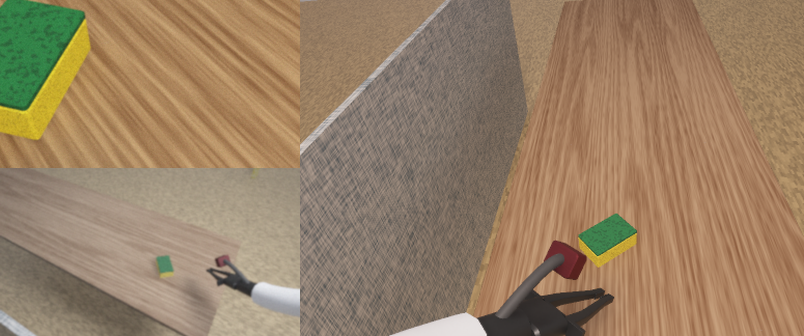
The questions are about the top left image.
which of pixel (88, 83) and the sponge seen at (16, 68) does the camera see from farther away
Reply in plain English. I'd go with pixel (88, 83).
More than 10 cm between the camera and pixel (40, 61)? yep
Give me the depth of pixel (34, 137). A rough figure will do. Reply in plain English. Depth: 26 cm.
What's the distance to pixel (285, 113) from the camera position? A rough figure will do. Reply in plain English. That's 27 cm.
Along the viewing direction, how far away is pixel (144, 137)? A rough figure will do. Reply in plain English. Estimated at 26 cm.
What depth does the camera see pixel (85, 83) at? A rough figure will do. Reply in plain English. Approximately 30 cm.
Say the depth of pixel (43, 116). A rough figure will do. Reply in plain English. Approximately 26 cm.
